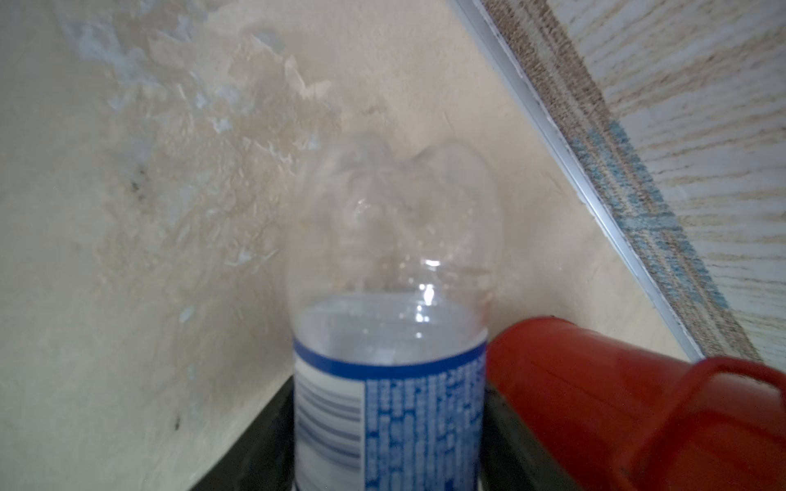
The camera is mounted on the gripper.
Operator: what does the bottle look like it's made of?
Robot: clear plastic
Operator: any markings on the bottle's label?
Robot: It has a barcode next to a blue panel covered in small print.
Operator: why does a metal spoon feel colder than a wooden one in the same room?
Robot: Metal conducts heat away from your hand faster than wood does.
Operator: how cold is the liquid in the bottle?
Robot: can't tell from a photo
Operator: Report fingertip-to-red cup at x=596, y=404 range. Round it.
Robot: approximately 6 centimetres
